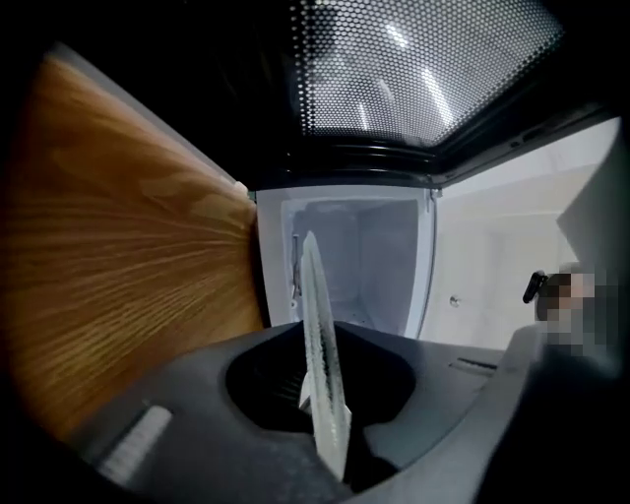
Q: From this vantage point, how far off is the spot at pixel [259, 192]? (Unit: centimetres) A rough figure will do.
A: Looks like 15 centimetres.
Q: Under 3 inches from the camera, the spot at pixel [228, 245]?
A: No.
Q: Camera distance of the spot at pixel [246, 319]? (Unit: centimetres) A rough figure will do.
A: 15 centimetres, roughly.
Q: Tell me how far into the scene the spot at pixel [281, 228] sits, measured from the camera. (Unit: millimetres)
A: 155 millimetres.
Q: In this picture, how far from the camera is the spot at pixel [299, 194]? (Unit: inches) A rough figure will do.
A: I'd say 6 inches.
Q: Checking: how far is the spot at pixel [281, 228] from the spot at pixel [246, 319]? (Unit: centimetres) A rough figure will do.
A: approx 11 centimetres
